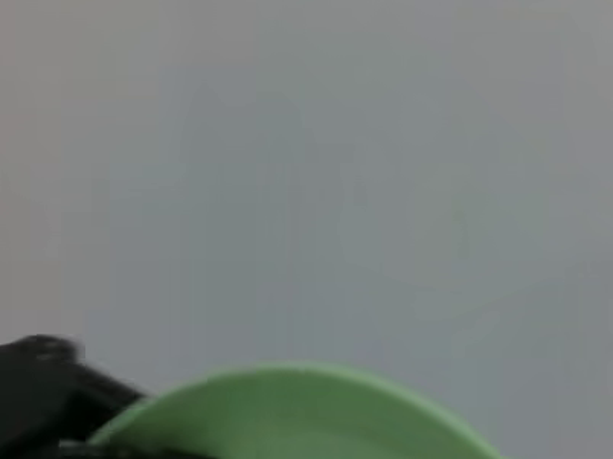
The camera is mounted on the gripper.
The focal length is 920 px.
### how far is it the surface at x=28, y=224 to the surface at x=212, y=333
142 millimeters.

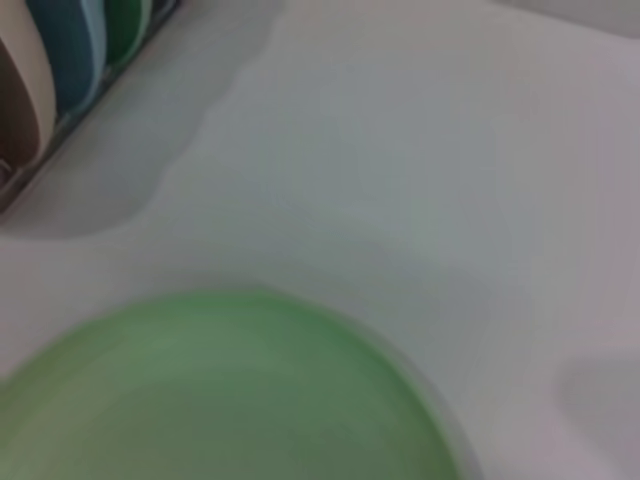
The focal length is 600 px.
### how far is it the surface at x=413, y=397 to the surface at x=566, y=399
61 millimeters.

